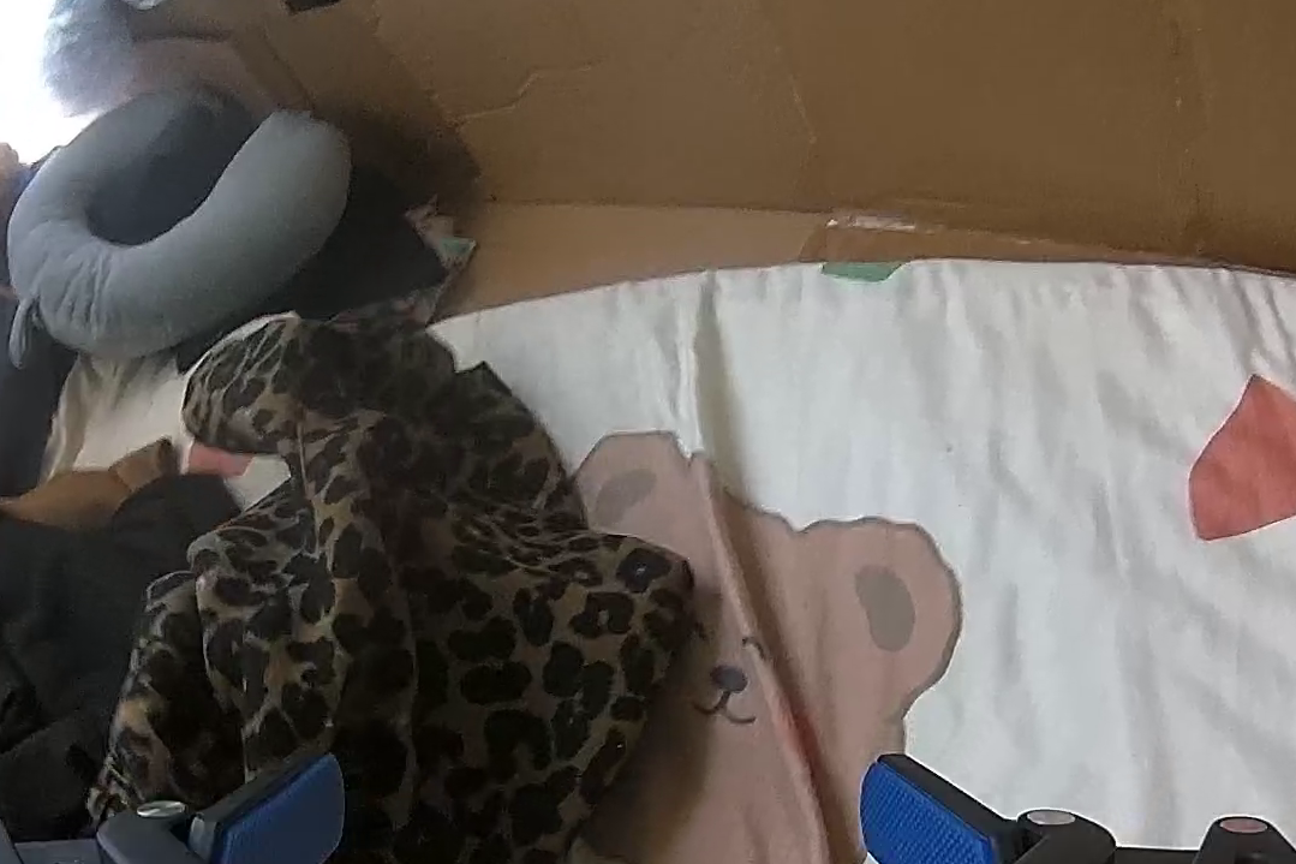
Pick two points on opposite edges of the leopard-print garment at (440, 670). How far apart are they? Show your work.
True size ~ 18.5 cm
Edges: (199, 540), (624, 770)
Size in pixels = sqrt((624 - 199)**2 + (770 - 540)**2) = 483 px
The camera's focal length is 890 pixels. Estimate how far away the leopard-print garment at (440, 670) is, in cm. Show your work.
Depth = focal length * true size / size in pixels = 890 * 18.5 / 483 = 34.1 cm
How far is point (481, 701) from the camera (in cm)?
32.4
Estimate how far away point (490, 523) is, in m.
0.39
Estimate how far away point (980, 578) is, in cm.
32.2
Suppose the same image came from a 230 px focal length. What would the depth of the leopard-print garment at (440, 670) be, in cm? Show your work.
Depth = focal length * true size / size in pixels = 230 * 18.5 / 483 = 8.8 cm
